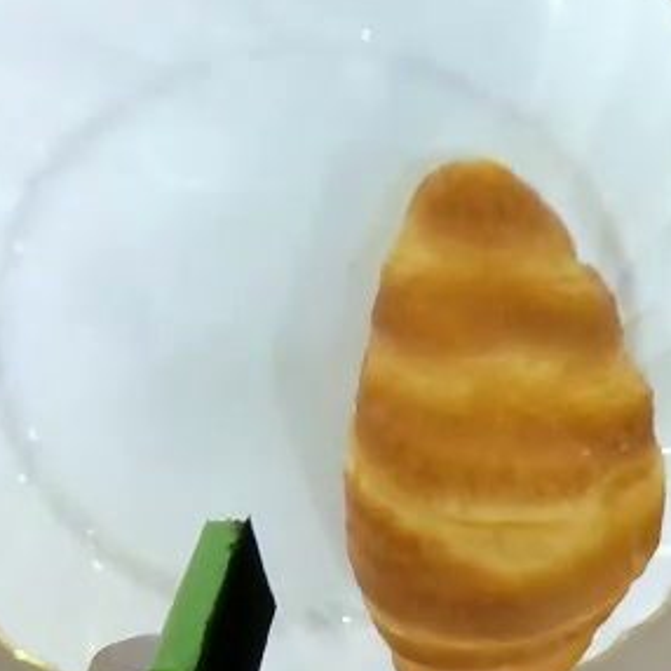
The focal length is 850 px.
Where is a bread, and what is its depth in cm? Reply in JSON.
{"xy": [505, 439], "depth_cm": 15.5}
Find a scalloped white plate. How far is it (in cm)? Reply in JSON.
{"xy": [111, 193], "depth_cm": 16.4}
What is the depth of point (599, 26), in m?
0.159
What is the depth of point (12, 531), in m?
0.187
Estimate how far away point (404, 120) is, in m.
0.166
